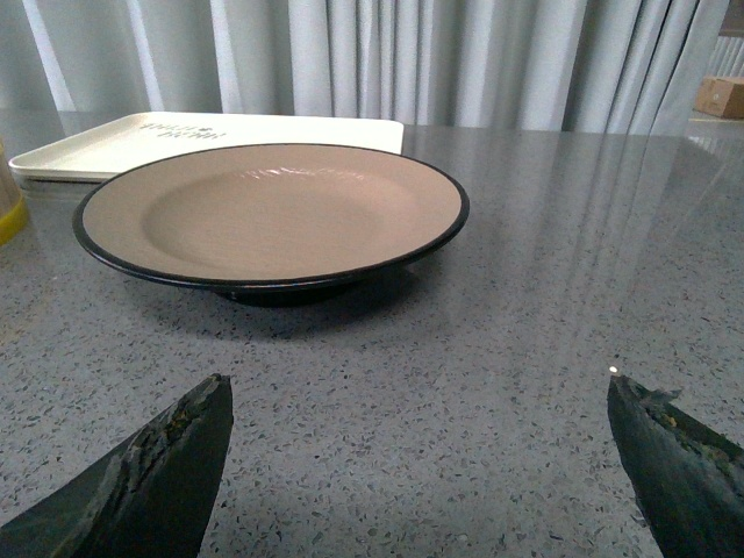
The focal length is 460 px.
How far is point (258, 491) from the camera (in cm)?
16.2
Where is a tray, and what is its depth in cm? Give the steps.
Pixel: (135, 140)
Endpoints: (16, 157), (393, 122)
Size in the image = √((393 - 16)² + (157 - 122)²) = 379 px
Physical size ≈ 45.6 cm
Depth = focal length × physical size / size in the image = 460 × 45.6 / 379 = 55.3 cm
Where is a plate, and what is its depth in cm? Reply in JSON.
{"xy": [244, 221], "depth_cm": 31.1}
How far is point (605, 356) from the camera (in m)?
0.231
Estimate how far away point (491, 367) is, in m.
0.221
